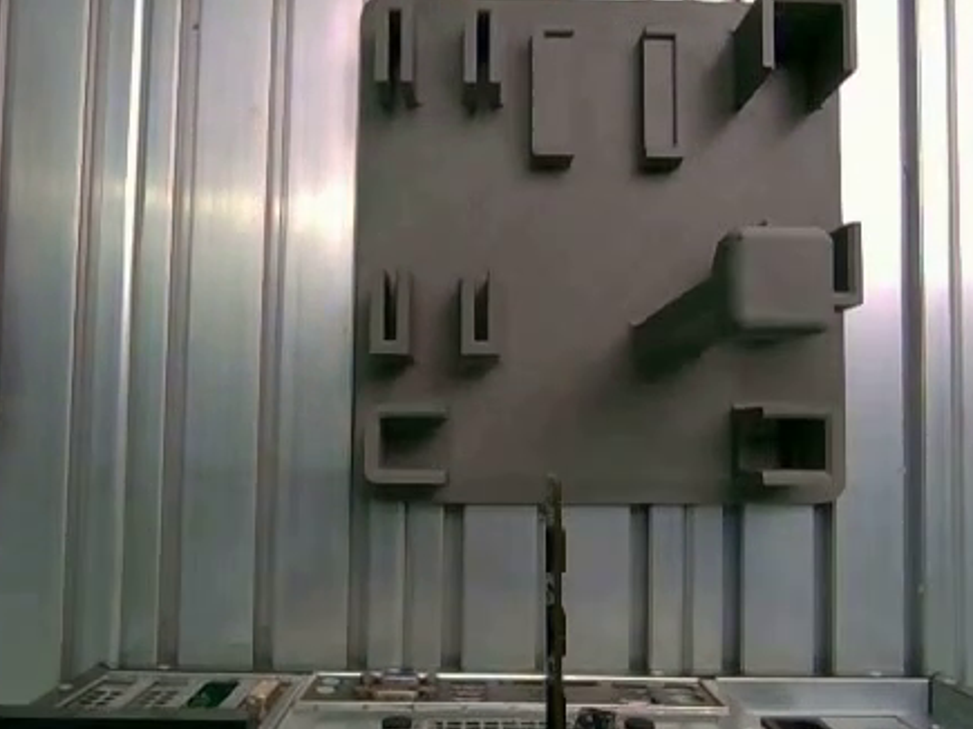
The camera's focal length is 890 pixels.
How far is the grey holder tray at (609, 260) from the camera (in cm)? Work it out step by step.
True size ≈ 20.3 cm
Edges: (356, 247), (860, 247)
Size in the image = 860 - 356 = 504 px
Distance = focal length × true size / size in the image = 890 × 20.3 / 504 = 35.8 cm
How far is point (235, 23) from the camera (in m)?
0.380
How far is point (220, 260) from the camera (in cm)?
37.6
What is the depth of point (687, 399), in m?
0.375
